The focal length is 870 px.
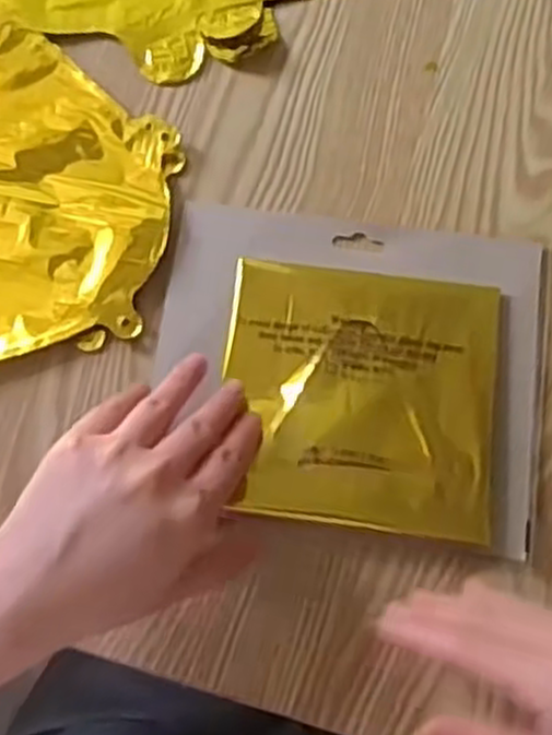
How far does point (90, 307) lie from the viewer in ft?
1.49

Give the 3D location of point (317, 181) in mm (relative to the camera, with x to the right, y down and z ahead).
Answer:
(23, -104, 475)

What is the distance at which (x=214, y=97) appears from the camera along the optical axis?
1.605ft

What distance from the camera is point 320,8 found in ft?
1.65

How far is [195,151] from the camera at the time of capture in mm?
479

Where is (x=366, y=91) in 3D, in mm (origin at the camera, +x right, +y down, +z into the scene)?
(52, -159, 488)

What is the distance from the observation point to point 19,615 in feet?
1.13

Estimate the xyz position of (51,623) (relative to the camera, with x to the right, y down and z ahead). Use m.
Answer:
(-0.089, 0.100, 0.351)

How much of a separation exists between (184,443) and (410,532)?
12.0 cm

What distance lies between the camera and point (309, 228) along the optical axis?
0.47 metres

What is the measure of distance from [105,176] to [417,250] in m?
0.17

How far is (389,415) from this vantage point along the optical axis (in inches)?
17.09

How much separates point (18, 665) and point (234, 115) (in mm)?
305

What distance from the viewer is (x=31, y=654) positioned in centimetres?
35.4

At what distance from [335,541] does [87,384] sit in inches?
5.85

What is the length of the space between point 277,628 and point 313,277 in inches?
6.90

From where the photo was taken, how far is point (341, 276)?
0.45 meters
